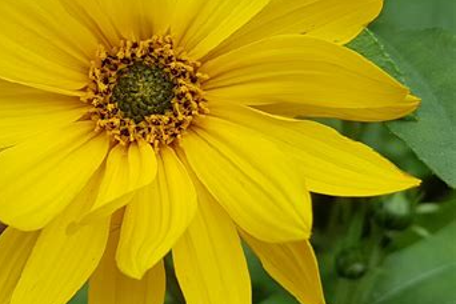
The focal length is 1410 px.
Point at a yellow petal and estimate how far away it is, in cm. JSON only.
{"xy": [306, 79], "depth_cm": 19.9}
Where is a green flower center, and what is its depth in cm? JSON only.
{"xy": [143, 91], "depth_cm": 22.1}
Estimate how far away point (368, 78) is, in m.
0.194
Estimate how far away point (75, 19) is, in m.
0.209
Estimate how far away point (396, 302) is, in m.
0.252
